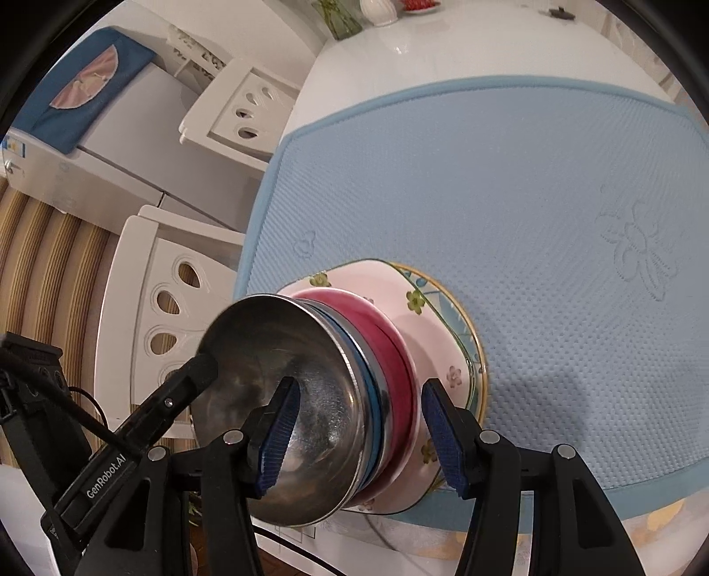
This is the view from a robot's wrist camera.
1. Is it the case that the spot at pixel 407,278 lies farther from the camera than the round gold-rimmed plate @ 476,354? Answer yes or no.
Yes.
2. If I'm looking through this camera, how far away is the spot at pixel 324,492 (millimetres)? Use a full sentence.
The spot at pixel 324,492 appears at a camera distance of 110 mm.
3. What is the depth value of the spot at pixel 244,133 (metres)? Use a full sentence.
The spot at pixel 244,133 sits 0.439 m from the camera.
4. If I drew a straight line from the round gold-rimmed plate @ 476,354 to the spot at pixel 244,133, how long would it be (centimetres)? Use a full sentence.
Going straight from the round gold-rimmed plate @ 476,354 to the spot at pixel 244,133 covers 57.8 cm.
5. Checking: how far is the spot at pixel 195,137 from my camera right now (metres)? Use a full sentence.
The estimated depth of the spot at pixel 195,137 from the camera is 0.345 m.
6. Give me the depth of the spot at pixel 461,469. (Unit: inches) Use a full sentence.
Looking through the camera, the spot at pixel 461,469 is about 2.6 in away.
